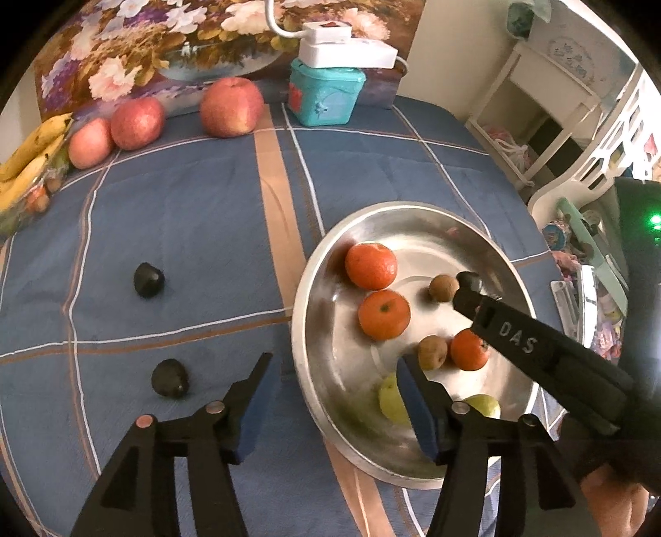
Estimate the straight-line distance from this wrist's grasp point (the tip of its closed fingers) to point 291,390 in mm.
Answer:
49

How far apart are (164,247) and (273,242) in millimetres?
92

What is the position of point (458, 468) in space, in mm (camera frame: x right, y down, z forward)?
(31, 45, 47)

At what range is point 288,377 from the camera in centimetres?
15.9

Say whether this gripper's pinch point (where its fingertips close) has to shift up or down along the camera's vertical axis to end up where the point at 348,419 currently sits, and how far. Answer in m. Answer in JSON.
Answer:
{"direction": "down", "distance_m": 0.047}

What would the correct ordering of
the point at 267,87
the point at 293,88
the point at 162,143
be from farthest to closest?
the point at 267,87 > the point at 293,88 > the point at 162,143

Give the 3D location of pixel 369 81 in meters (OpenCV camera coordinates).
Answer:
(0.053, -0.315, 0.284)

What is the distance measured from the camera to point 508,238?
0.273 metres

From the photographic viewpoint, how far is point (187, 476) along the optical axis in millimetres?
114

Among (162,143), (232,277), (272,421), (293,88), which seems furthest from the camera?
(293,88)

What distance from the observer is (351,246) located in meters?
0.184

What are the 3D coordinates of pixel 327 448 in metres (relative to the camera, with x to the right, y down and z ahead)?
(-0.005, 0.105, 0.145)

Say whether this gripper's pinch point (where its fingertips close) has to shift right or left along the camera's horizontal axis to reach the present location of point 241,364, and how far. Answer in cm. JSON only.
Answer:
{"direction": "left", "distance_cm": 6.1}

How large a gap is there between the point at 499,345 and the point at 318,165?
224 millimetres

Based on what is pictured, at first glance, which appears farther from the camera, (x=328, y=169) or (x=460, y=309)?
(x=328, y=169)

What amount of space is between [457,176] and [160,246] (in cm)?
35.8

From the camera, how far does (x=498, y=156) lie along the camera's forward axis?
0.397m

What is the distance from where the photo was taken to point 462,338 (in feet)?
0.576

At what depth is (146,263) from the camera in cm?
14.8

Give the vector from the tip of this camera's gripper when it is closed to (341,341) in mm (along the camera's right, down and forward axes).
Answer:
(5, 1, 45)

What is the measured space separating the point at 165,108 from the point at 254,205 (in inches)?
9.41

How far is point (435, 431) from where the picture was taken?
6.4 centimetres

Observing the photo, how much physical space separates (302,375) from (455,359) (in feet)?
0.395

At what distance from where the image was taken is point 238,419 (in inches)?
2.68

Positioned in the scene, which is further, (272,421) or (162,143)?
(162,143)

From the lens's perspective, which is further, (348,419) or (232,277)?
(232,277)

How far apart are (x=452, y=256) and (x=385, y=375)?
0.133m
